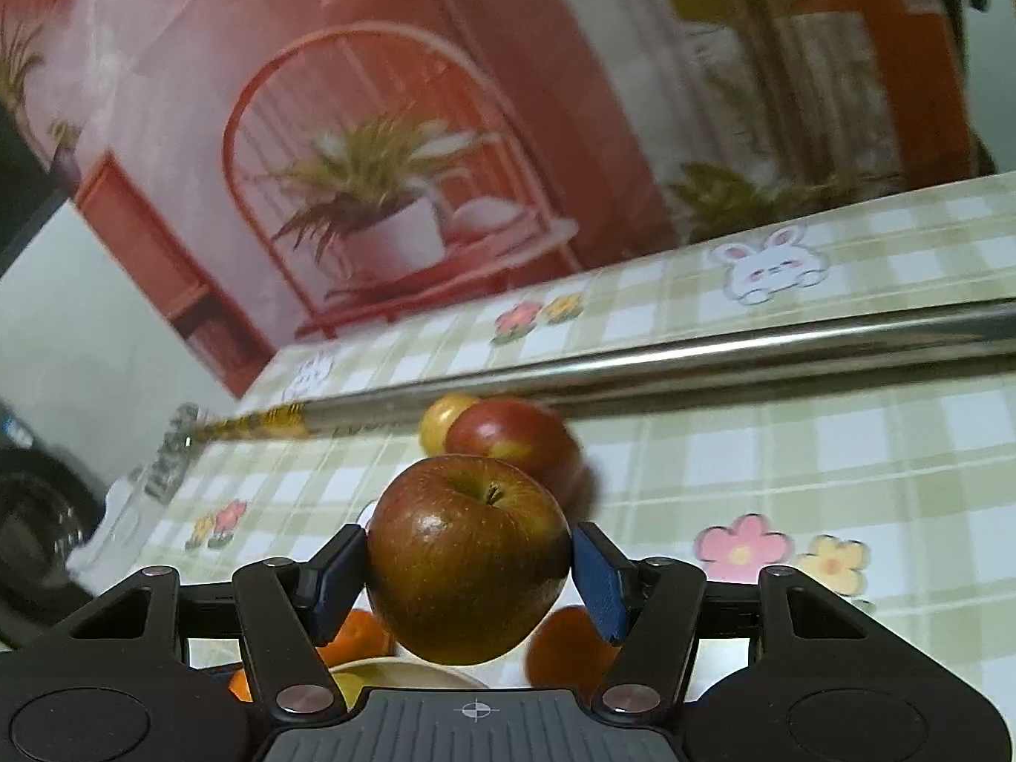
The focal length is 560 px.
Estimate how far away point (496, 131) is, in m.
0.575
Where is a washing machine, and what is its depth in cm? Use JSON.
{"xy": [13, 534], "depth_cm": 118.3}
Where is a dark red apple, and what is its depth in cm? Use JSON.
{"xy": [470, 560], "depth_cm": 11.7}
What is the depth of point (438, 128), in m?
0.585
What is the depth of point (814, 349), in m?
0.237
